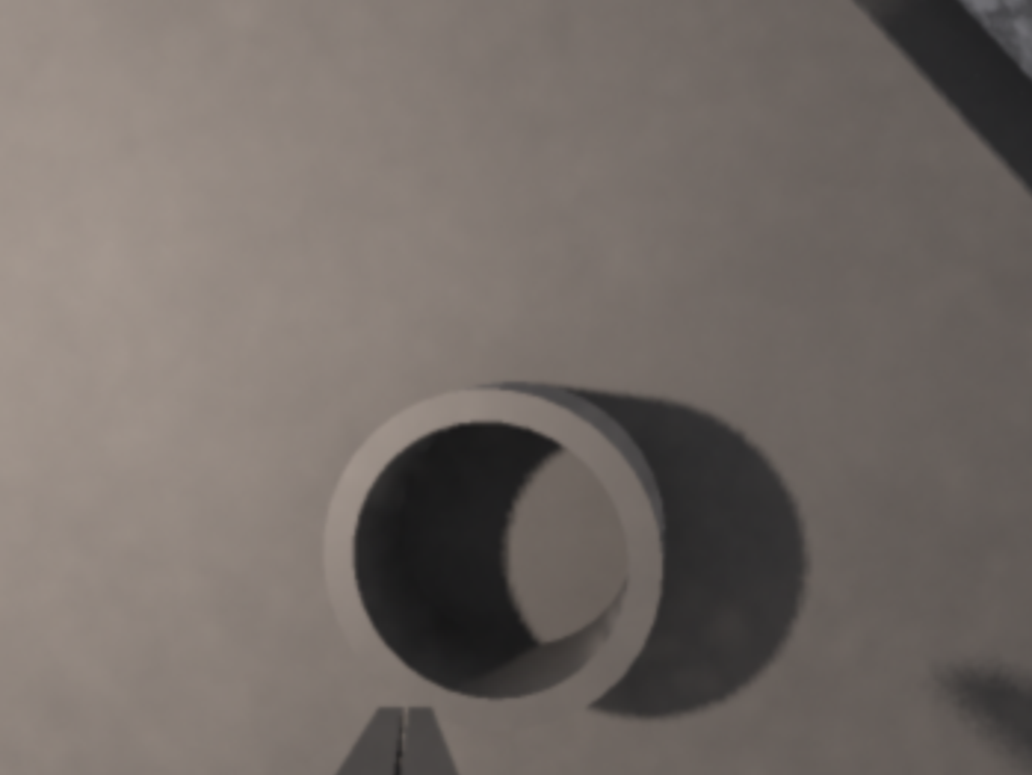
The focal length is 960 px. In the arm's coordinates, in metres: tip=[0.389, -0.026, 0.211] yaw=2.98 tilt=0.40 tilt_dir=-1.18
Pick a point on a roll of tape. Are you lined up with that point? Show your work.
Roll of tape: at (439, 643)
Going straight down, the gripper lands at: (523, 552)
Offset right in the picture ≈ -0.022 m
Offset up in the picture ≈ -0.025 m
Picture right, in the arm's axes = (cos(yaw), sin(yaw)) = (cos(2.98), sin(2.98)) = (-0.987, 0.161)
Picture up, in the arm's axes = (-sin(yaw), cos(yaw)) = (-0.161, -0.987)
Move = offset right * picture right + offset up * picture up = -0.022 * (-0.987, 0.161) + (-0.025) * (-0.161, -0.987) = (0.026, 0.021) m
Target = tip + move = (0.389, -0.026) + (0.026, 0.021) = (0.415, -0.005) m
Distance to move = sqrt(0.026^2 + 0.021^2) = 0.033 m
Lined up (within 0.02 m)? 0.033 >= 0.02, so no
